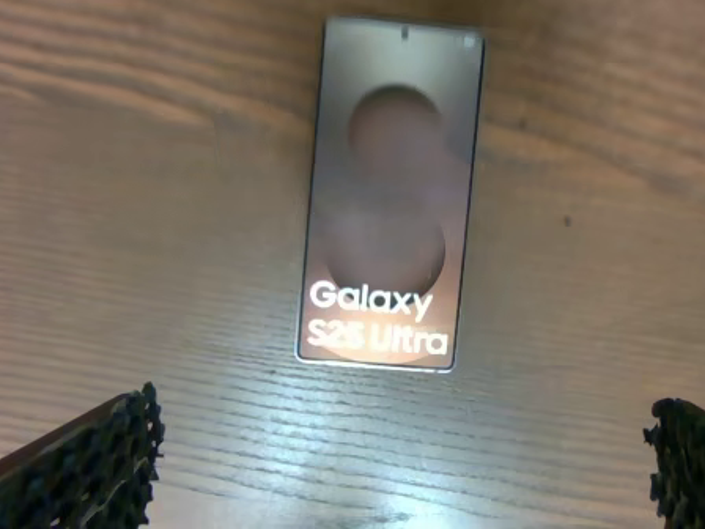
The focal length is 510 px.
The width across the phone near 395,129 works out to 8 centimetres.
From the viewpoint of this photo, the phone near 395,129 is 24 centimetres away.
